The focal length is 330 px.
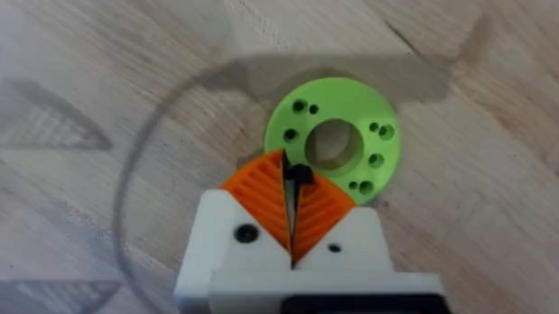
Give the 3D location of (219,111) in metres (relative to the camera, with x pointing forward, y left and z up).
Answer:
(0.219, 0.039, 0.030)

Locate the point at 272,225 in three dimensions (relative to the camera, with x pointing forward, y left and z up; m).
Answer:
(0.148, 0.003, -0.030)

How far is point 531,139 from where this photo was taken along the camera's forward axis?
23.1 centimetres

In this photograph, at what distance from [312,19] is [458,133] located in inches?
5.01

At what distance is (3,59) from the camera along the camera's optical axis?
0.208 m

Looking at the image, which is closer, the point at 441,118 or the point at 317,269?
the point at 317,269

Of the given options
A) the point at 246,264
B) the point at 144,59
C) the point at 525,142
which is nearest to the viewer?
the point at 246,264

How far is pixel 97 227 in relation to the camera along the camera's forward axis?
233 millimetres

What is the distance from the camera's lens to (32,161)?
222 mm

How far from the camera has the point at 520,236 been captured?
0.246 m

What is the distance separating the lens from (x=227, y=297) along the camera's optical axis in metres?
0.105

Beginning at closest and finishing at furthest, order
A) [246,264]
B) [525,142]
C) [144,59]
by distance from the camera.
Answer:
[246,264], [144,59], [525,142]

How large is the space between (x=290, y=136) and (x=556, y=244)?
22.3 cm

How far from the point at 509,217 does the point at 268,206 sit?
0.643 ft

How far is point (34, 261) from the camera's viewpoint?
237 mm

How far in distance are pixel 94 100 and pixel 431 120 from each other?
0.738 ft

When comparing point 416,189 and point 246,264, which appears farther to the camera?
point 416,189

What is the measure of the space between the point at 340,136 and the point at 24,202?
0.717 feet

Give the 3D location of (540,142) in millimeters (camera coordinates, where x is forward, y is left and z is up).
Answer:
(231, -186, 11)

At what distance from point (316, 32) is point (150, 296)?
0.722ft

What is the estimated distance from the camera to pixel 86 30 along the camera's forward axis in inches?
8.11

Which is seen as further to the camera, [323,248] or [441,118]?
[441,118]

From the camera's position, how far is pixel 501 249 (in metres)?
0.248
